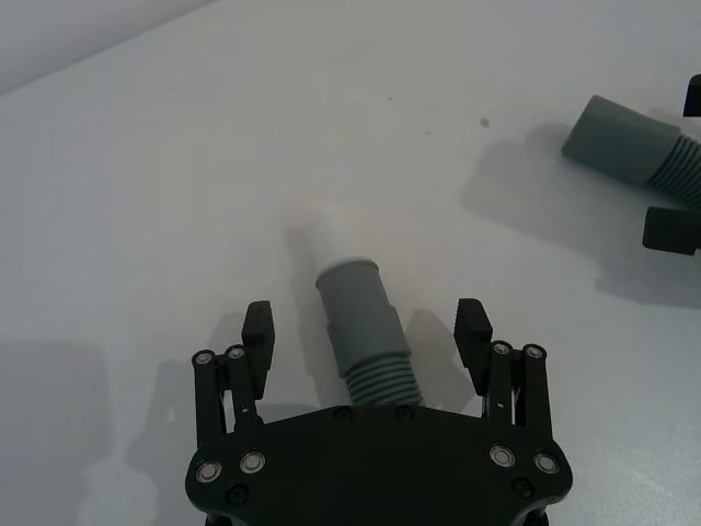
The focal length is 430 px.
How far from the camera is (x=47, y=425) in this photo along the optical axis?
0.523ft

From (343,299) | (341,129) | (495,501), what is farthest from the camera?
(341,129)

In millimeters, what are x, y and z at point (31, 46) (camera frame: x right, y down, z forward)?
(-176, -121, 236)

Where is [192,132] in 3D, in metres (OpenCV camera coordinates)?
(-0.082, -0.069, 0.224)

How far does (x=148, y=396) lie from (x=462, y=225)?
156 millimetres

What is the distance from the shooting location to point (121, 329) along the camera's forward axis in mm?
178

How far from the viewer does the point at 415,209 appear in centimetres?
20.9

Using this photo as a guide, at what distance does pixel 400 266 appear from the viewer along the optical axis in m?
0.196

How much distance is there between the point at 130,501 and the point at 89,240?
0.366 ft

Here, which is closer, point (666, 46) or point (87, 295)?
point (87, 295)

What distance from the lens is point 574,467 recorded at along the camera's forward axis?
160mm

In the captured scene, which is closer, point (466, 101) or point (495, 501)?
point (495, 501)

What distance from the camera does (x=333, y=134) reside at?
226mm

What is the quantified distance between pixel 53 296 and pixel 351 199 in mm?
137

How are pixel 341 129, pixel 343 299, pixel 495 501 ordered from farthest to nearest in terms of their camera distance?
1. pixel 341 129
2. pixel 343 299
3. pixel 495 501

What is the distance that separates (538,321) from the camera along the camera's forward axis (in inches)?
7.47

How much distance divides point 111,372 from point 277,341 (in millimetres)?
66

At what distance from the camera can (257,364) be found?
0.482 ft

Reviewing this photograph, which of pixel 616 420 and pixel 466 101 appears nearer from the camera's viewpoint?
pixel 616 420

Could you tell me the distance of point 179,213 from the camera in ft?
0.664

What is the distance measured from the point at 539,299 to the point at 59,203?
22.8 centimetres

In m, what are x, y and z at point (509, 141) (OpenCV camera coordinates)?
(0.087, -0.067, 0.233)

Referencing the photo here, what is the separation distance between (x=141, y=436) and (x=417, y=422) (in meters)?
0.113
